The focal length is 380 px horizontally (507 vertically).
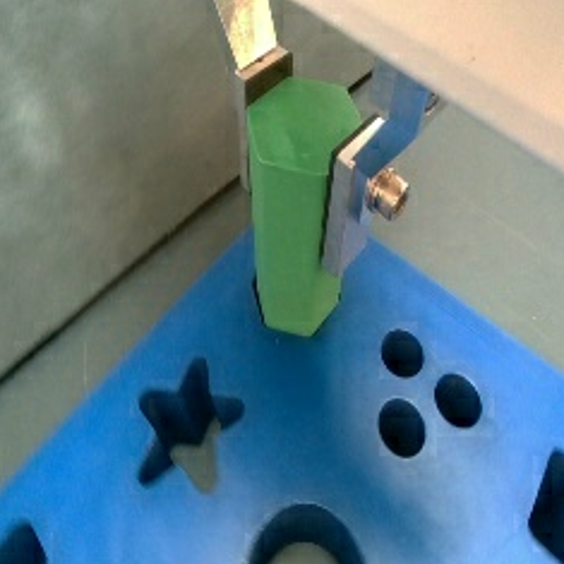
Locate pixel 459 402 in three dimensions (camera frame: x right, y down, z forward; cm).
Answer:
(7.9, 4.0, 16.8)

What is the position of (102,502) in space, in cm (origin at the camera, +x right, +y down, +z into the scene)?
(-6.9, 6.4, 14.2)

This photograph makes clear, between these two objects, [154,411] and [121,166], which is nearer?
[154,411]

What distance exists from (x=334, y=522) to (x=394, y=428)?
0.045 m

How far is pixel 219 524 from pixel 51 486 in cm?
6.9

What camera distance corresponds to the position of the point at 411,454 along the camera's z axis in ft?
0.542

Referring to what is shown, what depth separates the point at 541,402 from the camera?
6.11 inches

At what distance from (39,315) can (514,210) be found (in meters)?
0.331

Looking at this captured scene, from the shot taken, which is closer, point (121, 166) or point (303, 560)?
point (303, 560)

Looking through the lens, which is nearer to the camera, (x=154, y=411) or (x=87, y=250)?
(x=154, y=411)

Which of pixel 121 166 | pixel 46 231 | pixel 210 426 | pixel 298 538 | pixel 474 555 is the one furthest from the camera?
pixel 121 166

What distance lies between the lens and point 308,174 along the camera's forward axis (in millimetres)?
115

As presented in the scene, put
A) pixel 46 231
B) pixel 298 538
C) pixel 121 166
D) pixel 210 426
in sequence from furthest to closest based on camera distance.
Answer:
1. pixel 121 166
2. pixel 46 231
3. pixel 210 426
4. pixel 298 538

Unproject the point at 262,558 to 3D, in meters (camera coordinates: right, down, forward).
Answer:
(-0.008, 0.087, 0.156)

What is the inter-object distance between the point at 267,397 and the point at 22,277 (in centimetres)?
16.7

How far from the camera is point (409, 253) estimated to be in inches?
10.32

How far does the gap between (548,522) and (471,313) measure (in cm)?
7.2

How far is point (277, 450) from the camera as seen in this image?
15.0cm

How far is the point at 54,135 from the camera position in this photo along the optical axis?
0.750ft

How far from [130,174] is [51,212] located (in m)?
0.052

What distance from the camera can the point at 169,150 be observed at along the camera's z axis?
26.7cm

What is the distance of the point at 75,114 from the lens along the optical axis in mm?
235

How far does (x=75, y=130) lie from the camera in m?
0.235
